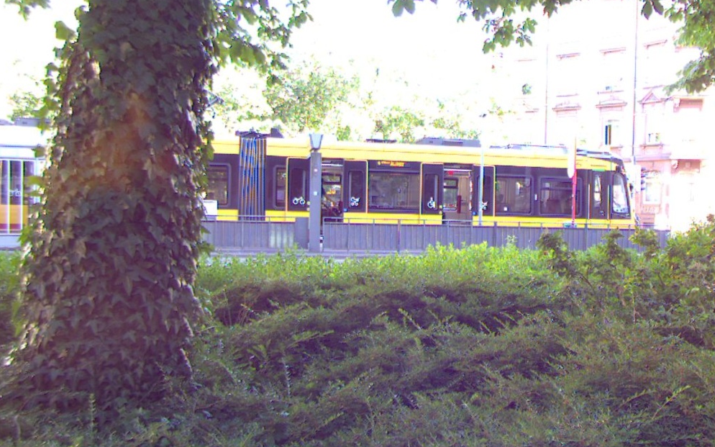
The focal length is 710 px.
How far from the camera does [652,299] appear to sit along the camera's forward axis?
524 centimetres

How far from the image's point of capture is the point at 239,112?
37.1 m

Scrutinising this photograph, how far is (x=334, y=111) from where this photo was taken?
39.5m

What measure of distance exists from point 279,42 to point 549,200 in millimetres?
17306

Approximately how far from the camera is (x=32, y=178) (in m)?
3.50

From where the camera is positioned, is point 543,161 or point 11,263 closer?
point 11,263

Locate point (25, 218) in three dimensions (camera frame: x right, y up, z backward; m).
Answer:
(-1.52, 0.02, -3.46)

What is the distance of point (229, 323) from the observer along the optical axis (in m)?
5.78

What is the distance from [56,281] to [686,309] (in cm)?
412

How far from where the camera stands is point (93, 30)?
342 cm

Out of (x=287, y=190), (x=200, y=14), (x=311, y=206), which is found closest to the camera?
(x=200, y=14)

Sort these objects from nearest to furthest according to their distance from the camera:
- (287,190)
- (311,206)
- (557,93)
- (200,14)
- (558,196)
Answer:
(200,14) < (311,206) < (287,190) < (558,196) < (557,93)

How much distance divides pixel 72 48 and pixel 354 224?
650 inches

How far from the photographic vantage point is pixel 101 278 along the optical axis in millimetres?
3470

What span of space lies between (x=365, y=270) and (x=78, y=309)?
3330mm

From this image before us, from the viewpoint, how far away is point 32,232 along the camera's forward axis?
3453 mm

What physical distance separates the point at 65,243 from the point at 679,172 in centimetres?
4526

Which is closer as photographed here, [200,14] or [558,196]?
[200,14]

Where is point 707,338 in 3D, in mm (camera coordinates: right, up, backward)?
(2282, -721, -4403)

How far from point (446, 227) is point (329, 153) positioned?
14.6 feet

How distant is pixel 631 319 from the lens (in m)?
4.56

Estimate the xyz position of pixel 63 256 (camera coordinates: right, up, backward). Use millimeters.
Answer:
(-1311, -142, -3361)
